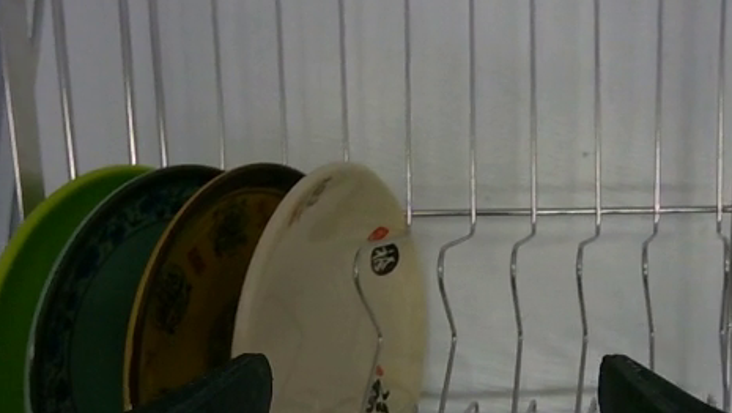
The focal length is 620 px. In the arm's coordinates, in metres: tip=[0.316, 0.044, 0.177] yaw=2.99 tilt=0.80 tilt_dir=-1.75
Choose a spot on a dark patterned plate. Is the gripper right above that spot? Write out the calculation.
Dark patterned plate: at (87, 306)
Where the gripper would land: (438, 301)
Offset right in the image ≈ -0.109 m
Offset up in the image ≈ 0.011 m
Image right, in the arm's axes = (cos(yaw), sin(yaw)) = (cos(2.99), sin(2.99)) = (-0.989, 0.151)
Image up, in the arm's axes = (-sin(yaw), cos(yaw)) = (-0.151, -0.989)
Move = offset right × image right + offset up × image up = -0.109 × (-0.989, 0.151) + 0.011 × (-0.151, -0.989) = (0.106, -0.027) m
Target = tip + move = (0.316, 0.044) + (0.106, -0.027) = (0.422, 0.017) m
Length of the move = √(0.106² + (-0.027)²) = 0.109 m
Lined up (within 0.02 m)? 0.109 ≥ 0.02, so no
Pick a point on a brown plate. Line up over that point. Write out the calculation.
Brown plate: at (184, 282)
Where the gripper would land: (438, 301)
Offset right in the image ≈ -0.080 m
Offset up in the image ≈ 0.017 m
Image right, in the arm's axes = (cos(yaw), sin(yaw)) = (cos(2.99), sin(2.99)) = (-0.989, 0.151)
Image up, in the arm's axes = (-sin(yaw), cos(yaw)) = (-0.151, -0.989)
Move = offset right × image right + offset up × image up = -0.080 × (-0.989, 0.151) + 0.017 × (-0.151, -0.989) = (0.077, -0.029) m
Target = tip + move = (0.316, 0.044) + (0.077, -0.029) = (0.393, 0.015) m
Length of the move = √(0.077² + (-0.029)²) = 0.082 m
Lined up before moving (within 0.02 m)? 0.082 ≥ 0.02, so no
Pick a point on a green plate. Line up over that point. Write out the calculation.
Green plate: at (8, 306)
Where the gripper would land: (438, 301)
Offset right in the image ≈ -0.117 m
Offset up in the image ≈ 0.013 m
Image right, in the arm's axes = (cos(yaw), sin(yaw)) = (cos(2.99), sin(2.99)) = (-0.989, 0.151)
Image up, in the arm's axes = (-sin(yaw), cos(yaw)) = (-0.151, -0.989)
Move = offset right × image right + offset up × image up = -0.117 × (-0.989, 0.151) + 0.013 × (-0.151, -0.989) = (0.114, -0.031) m
Target = tip + move = (0.316, 0.044) + (0.114, -0.031) = (0.430, 0.013) m
Length of the move = √(0.114² + (-0.031)²) = 0.118 m
Lined up before moving (within 0.02 m)? 0.118 ≥ 0.02, so no
